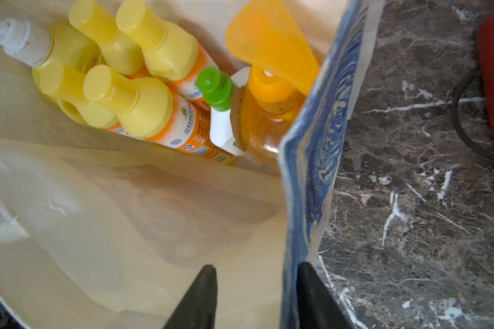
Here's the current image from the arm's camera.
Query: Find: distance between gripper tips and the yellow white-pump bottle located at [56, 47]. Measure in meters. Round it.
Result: approx 0.27 meters
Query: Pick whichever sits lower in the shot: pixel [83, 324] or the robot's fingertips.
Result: pixel [83, 324]
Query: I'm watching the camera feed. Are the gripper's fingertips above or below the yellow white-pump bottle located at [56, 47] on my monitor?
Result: below
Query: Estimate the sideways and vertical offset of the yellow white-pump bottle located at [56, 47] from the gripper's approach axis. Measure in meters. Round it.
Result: 0.19 meters to the left, 0.08 meters up
